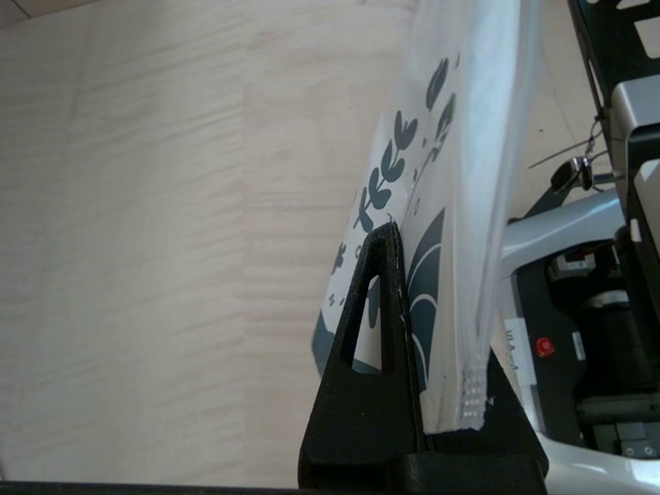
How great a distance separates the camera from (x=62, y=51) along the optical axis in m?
0.361

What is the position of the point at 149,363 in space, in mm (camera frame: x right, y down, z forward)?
(-95, 62, 243)

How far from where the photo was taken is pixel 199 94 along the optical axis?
0.310 metres

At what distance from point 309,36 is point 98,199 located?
175 mm

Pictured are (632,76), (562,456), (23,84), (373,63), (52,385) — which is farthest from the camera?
(562,456)

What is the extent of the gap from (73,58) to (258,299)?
10.15 inches

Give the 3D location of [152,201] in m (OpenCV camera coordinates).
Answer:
(-0.108, -0.028, 0.284)

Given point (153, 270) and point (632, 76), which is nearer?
point (153, 270)

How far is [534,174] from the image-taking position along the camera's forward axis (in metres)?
1.065

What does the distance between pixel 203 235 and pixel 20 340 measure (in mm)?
122

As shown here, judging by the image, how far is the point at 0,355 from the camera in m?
0.268

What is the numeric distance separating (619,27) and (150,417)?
0.529 metres

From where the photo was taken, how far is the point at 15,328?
0.272m

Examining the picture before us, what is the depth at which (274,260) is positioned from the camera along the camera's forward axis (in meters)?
0.248

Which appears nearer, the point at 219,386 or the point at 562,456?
the point at 219,386

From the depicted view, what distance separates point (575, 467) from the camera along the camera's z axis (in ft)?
1.924

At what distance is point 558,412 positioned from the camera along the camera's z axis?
627mm

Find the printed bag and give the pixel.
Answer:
(455, 205)
